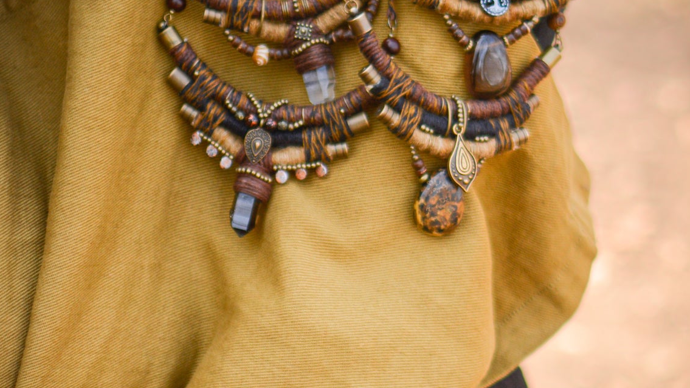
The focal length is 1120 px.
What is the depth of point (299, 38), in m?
0.484
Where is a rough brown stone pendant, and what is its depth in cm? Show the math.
Position in the image: (253, 181)
Opposite edges: (241, 234), (263, 127)
Size in pixels = sqrt((263 - 241)^2 + (234 - 127)^2) = 109 px
Physical size: about 4.7 cm
Distance from the camera = focal length * physical size / size in pixels = 1120 * 4.7 / 109 = 48.3 cm
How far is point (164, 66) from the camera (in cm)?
49.2
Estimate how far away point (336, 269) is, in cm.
48.4
